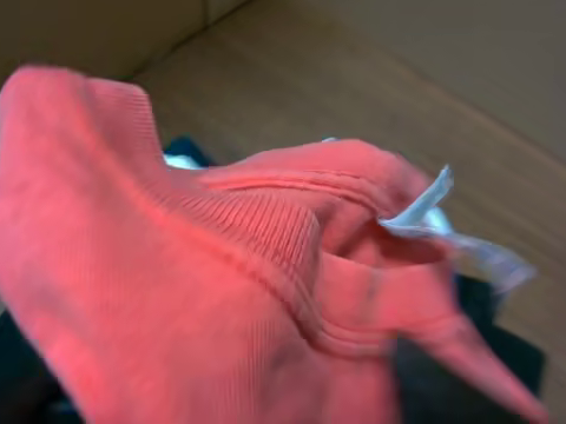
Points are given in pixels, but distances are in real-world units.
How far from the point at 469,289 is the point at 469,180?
0.177 m

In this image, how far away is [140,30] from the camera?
0.375 metres

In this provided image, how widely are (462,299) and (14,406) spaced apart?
229 millimetres

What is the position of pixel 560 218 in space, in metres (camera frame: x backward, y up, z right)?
(-0.377, -0.006, 0.256)

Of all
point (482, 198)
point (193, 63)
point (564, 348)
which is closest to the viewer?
point (564, 348)

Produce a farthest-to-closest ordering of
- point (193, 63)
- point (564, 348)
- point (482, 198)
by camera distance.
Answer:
point (193, 63) → point (482, 198) → point (564, 348)

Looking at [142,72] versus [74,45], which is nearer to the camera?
[74,45]

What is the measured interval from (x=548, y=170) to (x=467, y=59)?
13.6cm

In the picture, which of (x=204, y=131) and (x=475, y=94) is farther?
(x=475, y=94)

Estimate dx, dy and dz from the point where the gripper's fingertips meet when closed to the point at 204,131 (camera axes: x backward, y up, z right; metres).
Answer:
(-0.276, 0.113, -0.067)

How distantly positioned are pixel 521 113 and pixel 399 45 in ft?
0.459

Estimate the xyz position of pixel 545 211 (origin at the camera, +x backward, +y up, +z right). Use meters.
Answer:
(-0.378, 0.000, 0.243)

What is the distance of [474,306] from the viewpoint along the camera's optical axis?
0.757 ft

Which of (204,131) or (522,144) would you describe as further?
(522,144)

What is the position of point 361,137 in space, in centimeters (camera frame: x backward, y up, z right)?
(-39.0, 7.4, 7.7)

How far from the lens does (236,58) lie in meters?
0.421

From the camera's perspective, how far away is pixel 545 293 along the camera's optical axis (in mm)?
339

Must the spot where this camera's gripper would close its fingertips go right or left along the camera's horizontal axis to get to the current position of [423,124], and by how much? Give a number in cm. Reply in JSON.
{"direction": "right", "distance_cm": 15.4}

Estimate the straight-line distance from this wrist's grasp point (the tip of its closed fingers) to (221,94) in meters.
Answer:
0.342

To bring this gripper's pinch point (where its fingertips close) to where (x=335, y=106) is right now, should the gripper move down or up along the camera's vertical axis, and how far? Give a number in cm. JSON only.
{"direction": "up", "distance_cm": 14.4}

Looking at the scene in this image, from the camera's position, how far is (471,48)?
38.0cm

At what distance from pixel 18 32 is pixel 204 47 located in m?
0.188

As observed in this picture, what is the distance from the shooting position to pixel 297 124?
1.277ft

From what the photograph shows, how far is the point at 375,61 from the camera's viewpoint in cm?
44.3

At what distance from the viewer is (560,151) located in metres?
0.397

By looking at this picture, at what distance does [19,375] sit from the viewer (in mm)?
66

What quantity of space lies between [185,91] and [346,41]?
19.9cm
